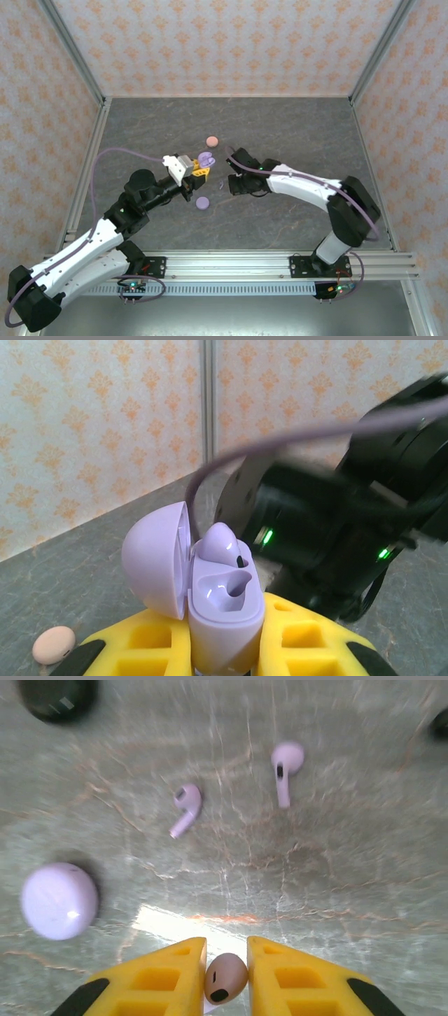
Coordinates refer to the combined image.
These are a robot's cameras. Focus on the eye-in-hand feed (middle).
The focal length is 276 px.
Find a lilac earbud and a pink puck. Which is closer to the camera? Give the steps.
Lilac earbud: pixel (222, 542), depth ≈ 8.8 cm
Pink puck: pixel (54, 644), depth ≈ 35.7 cm
Comparison: 8.8 < 35.7
Answer: lilac earbud
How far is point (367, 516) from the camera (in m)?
0.161
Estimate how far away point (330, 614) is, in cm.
19.7
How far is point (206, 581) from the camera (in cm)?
7.8
